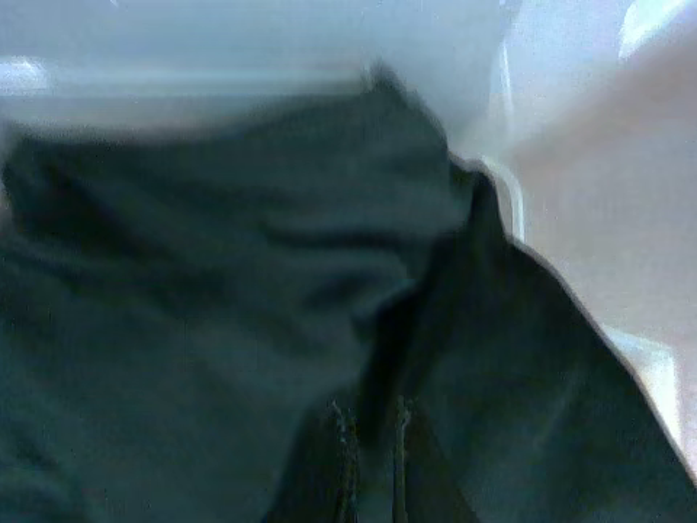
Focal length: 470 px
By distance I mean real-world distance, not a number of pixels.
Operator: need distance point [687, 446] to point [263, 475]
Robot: 0.215 meters
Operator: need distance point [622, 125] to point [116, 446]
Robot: 0.274 meters
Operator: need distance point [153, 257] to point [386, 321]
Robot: 0.100 meters
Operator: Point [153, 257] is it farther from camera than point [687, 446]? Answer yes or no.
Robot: no
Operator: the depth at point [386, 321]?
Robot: 0.199 meters
